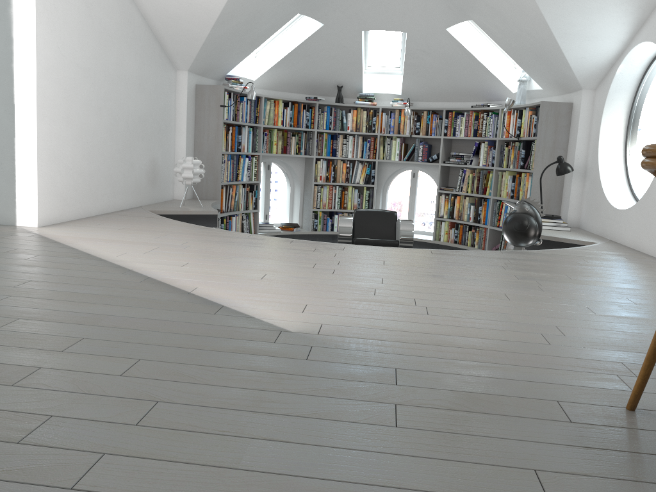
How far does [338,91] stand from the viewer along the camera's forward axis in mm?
8239

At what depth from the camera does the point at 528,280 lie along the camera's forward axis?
3274 mm

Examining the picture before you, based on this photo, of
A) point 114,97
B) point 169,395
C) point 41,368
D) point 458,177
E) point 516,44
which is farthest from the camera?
point 458,177

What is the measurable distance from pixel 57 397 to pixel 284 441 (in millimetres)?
616

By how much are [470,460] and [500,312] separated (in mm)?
1351

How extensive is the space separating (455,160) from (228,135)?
124 inches

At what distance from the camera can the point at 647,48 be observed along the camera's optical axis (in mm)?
5119

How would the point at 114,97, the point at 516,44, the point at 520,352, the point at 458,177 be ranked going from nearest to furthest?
the point at 520,352
the point at 114,97
the point at 516,44
the point at 458,177

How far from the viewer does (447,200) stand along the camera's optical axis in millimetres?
8025

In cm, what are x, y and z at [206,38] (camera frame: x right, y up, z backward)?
(-124, 195, -582)

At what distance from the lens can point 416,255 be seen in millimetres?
3878

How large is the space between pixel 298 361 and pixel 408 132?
22.3 feet

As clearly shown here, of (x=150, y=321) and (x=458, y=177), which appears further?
(x=458, y=177)

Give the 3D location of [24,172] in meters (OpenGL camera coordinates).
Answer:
(-2.17, 0.41, -4.05)

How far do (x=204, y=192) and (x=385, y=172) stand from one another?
3.03 m

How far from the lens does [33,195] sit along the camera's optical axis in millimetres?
4069

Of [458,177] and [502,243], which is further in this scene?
[458,177]

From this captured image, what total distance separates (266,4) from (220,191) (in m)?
2.24

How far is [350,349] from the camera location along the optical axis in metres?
1.95

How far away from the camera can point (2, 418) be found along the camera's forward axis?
134 cm

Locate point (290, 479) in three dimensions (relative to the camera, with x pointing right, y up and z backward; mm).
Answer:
(-77, -512, -1161)

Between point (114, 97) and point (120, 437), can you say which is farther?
point (114, 97)

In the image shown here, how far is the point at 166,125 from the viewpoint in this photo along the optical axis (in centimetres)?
630
